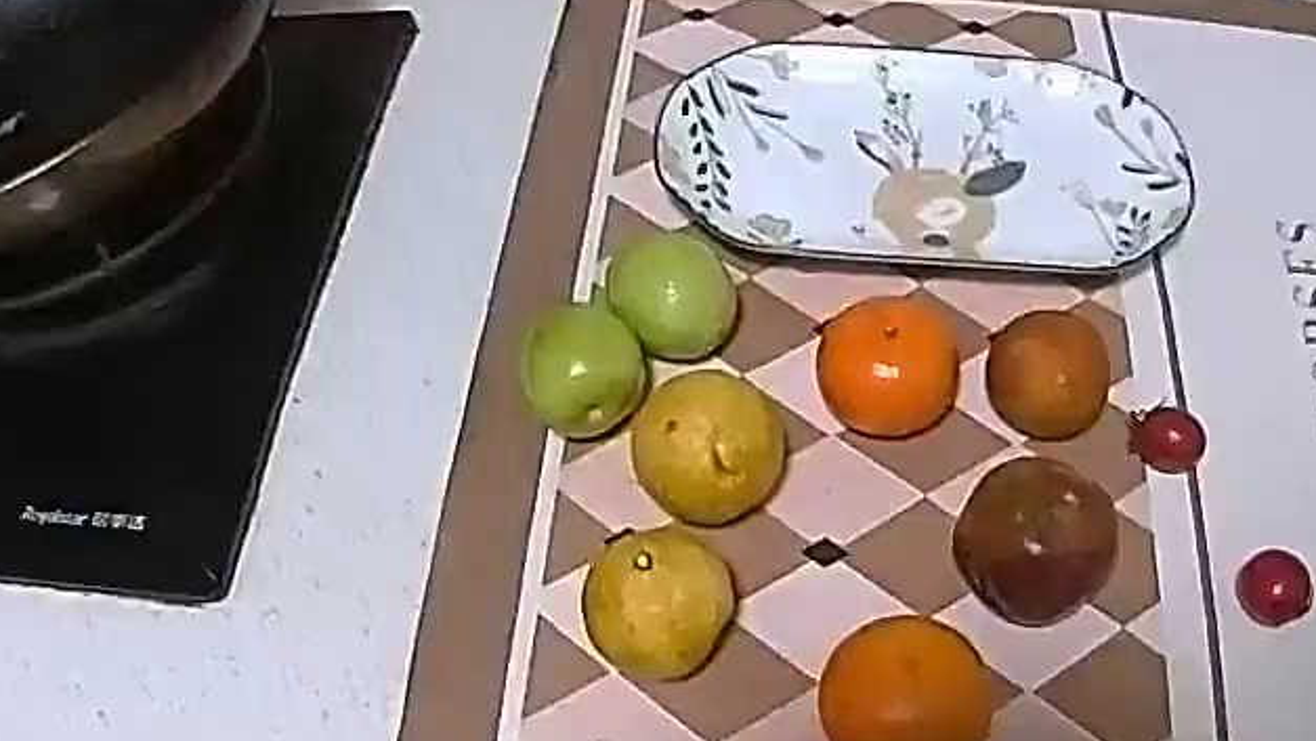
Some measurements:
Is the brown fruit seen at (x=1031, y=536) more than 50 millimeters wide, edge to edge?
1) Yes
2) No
1) Yes
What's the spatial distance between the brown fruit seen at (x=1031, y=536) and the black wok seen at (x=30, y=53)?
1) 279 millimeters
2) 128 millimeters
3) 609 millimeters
3) 609 millimeters
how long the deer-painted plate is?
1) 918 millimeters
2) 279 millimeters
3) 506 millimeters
2) 279 millimeters
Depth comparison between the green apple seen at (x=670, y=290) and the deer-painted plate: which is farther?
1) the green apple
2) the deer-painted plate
2) the deer-painted plate
